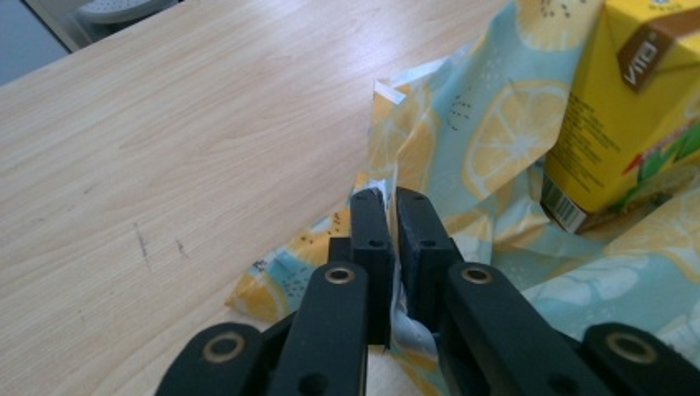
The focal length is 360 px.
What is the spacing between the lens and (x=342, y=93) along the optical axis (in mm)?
275

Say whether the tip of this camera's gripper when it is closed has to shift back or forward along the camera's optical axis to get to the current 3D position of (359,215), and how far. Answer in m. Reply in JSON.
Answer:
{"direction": "back", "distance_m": 0.020}

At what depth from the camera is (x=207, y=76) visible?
1.026 ft

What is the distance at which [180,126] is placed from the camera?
0.281m

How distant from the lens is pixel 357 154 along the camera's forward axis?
0.240 m

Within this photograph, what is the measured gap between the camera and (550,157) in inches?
6.97

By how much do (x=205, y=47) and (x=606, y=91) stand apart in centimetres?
32.9

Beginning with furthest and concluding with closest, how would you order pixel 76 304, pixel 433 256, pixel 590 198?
pixel 76 304 → pixel 590 198 → pixel 433 256

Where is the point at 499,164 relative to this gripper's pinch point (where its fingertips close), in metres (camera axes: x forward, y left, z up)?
(0.038, -0.054, 0.022)

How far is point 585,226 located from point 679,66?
0.303 ft

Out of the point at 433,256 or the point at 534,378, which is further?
the point at 433,256

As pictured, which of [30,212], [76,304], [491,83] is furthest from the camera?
[30,212]

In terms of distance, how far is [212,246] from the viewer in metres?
0.216

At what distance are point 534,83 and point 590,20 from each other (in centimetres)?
2.8

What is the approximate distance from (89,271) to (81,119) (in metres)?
0.158

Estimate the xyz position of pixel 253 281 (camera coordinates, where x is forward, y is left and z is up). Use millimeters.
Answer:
(180, 49, -42)

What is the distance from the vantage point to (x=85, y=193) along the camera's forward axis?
0.255 metres

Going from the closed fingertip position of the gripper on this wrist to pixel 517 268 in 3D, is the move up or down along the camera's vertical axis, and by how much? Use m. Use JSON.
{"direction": "down", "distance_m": 0.027}

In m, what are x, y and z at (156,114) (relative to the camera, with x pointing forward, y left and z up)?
(0.294, 0.160, 0.069)

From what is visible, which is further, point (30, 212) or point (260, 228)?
point (30, 212)

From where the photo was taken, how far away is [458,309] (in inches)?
2.62

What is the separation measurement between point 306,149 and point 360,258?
0.179 meters

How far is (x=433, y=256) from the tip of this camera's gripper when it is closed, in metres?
0.037

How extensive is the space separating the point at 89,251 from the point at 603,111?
0.944ft

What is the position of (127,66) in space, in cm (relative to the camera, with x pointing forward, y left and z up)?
(34.0, 21.2, 12.6)

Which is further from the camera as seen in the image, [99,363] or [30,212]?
[30,212]

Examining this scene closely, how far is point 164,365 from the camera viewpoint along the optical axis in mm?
181
